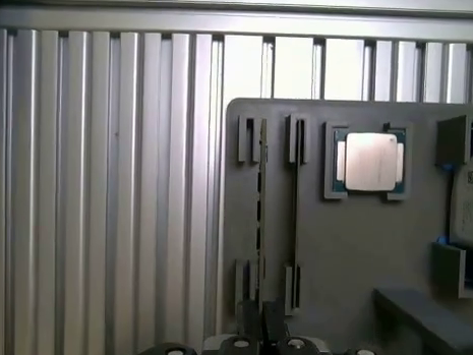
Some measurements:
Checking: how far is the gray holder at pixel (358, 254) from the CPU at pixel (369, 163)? 7.1 cm
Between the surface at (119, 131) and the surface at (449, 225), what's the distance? 26.6 cm
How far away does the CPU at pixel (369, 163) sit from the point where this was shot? 29.6 cm
